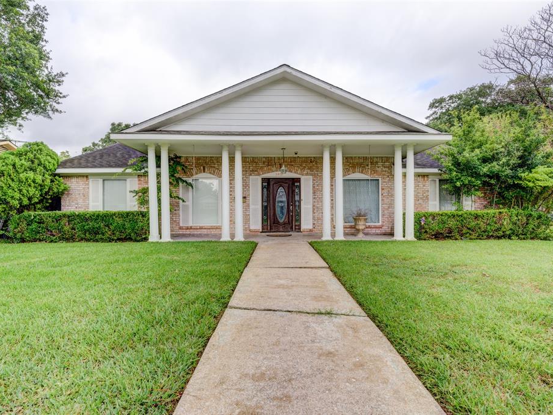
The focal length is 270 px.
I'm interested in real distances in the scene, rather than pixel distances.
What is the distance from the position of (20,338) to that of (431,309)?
12.5 feet

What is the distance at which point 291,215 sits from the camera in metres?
10.6

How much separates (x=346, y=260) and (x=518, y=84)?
74.5 ft

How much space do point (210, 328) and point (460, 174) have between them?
10.8 meters

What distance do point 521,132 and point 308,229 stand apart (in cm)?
841

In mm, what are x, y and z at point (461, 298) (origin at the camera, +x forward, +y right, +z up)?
(3169, 2200, -1074)

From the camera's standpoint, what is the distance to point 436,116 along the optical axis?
26.9 m

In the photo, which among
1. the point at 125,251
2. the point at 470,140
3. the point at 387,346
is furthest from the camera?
the point at 470,140

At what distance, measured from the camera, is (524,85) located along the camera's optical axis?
1756 cm

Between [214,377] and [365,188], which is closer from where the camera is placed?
[214,377]

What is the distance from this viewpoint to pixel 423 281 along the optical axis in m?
3.87

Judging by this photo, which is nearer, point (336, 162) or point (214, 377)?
point (214, 377)

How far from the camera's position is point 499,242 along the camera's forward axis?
25.6ft

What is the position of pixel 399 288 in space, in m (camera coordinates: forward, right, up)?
(3.52, 1.63, -1.06)

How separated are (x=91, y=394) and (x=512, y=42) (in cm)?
2168

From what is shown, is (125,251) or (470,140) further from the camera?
(470,140)

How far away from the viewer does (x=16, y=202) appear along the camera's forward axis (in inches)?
326

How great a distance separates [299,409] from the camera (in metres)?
1.42

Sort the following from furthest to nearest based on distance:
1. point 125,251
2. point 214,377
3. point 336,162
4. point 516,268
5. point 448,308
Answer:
point 336,162
point 125,251
point 516,268
point 448,308
point 214,377

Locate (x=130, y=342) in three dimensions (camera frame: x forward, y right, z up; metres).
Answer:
(2.16, -1.18, -1.08)

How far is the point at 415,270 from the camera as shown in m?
4.49

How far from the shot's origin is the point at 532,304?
2952 millimetres

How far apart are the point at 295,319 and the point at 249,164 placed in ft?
27.7
